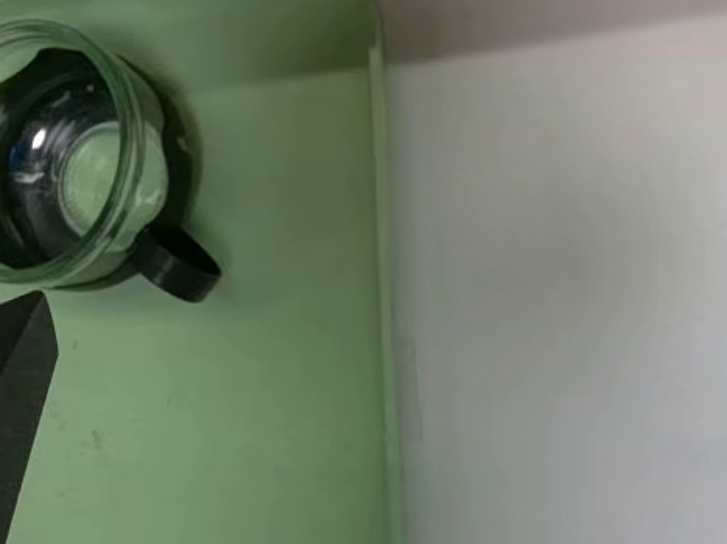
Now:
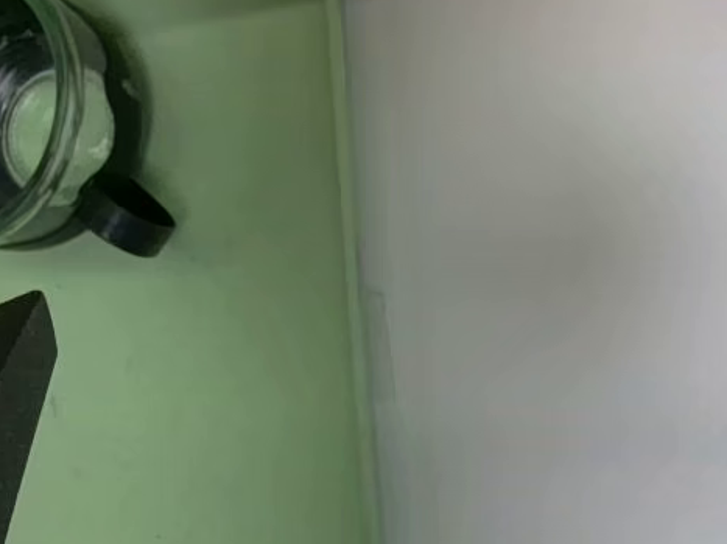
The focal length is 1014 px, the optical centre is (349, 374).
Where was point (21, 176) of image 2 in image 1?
[76, 222]
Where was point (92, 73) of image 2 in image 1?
[151, 129]
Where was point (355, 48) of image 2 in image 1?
[394, 114]
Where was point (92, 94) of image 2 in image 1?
[150, 148]
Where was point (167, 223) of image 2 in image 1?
[213, 270]
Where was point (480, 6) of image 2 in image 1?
[512, 80]
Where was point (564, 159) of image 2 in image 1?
[587, 224]
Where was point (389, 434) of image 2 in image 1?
[415, 475]
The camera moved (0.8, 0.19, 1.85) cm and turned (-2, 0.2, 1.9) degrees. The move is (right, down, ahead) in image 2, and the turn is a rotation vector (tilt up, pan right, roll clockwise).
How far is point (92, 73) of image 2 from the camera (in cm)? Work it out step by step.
Match in image 1: (151, 129)
Lens distortion: small
With the camera's turn undone = (151, 129) rotated by (2, -0.2, -1.9) degrees = (137, 98)
Parallax in x = 137 - 92 = 45 px
Pixels from centre = 137 - 349 = -212 px
Depth = (focal length * move right - pixels from centre * move ahead) / parallax = (1014 * 0.8 - (-212) * 1.85) / 45 = (811.2 - (-392.2)) / 45 = 1203.4 / 45 = 26.7 cm
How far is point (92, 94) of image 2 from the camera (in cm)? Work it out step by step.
Match in image 1: (150, 148)
Lens distortion: small
With the camera's turn undone = (150, 148) rotated by (2, -0.2, -1.9) degrees = (137, 117)
Parallax in x = 137 - 92 = 45 px
Pixels from centre = 137 - 349 = -212 px
Depth = (focal length * move right - pixels from centre * move ahead) / parallax = (1014 * 0.8 - (-212) * 1.85) / 45 = (811.2 - (-392.2)) / 45 = 1203.4 / 45 = 26.7 cm
